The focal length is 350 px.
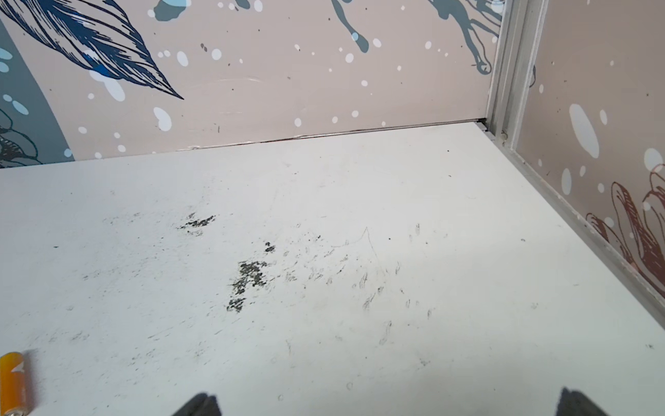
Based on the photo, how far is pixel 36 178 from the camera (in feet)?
1.405

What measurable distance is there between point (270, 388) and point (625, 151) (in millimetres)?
350

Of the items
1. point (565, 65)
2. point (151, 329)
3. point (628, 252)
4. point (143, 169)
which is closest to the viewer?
point (151, 329)

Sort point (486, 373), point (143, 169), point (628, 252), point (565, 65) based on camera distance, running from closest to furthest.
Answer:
point (486, 373), point (628, 252), point (565, 65), point (143, 169)

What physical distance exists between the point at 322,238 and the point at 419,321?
11.3 centimetres

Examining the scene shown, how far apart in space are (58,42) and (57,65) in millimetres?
24

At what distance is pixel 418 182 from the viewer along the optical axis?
0.360 m

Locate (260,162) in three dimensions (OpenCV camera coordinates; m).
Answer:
(-0.079, -0.049, 0.420)

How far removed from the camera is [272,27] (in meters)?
0.427

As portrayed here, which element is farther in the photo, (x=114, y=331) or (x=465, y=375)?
(x=114, y=331)

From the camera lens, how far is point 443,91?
47.3 cm

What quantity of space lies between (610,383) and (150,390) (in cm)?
27.4

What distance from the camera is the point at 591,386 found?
0.599ft

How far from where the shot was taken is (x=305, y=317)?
248 millimetres

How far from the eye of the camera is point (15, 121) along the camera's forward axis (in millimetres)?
469

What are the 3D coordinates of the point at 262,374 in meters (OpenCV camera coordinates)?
(-0.041, 0.095, 0.222)

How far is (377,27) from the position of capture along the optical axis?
42.8 cm

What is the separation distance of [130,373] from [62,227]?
18.8 centimetres

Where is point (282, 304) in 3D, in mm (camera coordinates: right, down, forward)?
(-34, 65, 260)

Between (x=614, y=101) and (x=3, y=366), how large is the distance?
0.495 m

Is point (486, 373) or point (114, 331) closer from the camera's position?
point (486, 373)

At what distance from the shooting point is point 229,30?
1.406ft

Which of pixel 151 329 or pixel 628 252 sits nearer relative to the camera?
pixel 151 329
